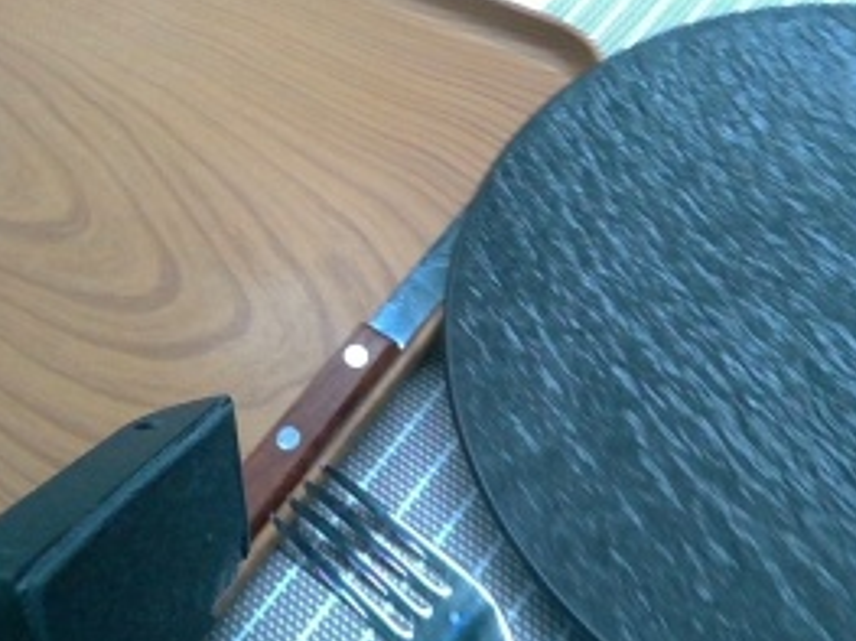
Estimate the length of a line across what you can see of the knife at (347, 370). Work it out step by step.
Real span ≈ 1.5 cm
Edges: (333, 357), (374, 394)
Span in pixels = √((374 - 333)² + (394 - 357)²) = 55 px
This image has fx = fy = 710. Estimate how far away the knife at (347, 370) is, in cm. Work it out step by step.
Depth = focal length · real span / span in pixels = 710 · 1.5 / 55 = 19.4 cm
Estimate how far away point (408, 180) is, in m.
0.224
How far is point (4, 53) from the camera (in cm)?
26.4
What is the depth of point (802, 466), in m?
0.163
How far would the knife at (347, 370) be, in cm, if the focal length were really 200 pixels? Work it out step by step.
Depth = focal length · real span / span in pixels = 200 · 1.5 / 55 = 5.5 cm
